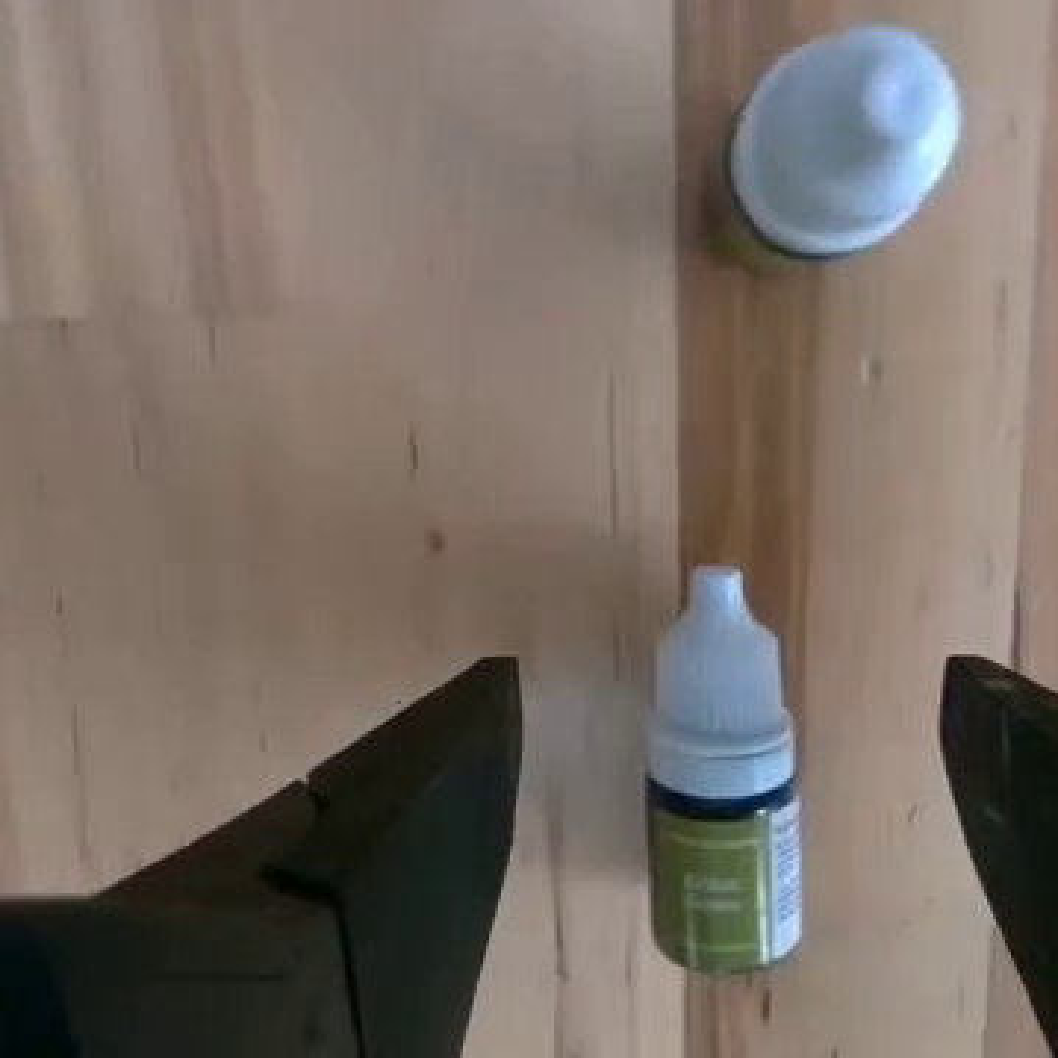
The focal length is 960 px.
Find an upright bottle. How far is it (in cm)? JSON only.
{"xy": [844, 139], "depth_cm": 7.5}
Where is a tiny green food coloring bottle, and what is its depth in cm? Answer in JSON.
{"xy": [717, 853], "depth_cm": 11.1}
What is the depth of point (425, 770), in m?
0.08
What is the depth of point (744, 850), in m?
0.11
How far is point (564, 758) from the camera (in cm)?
12.6
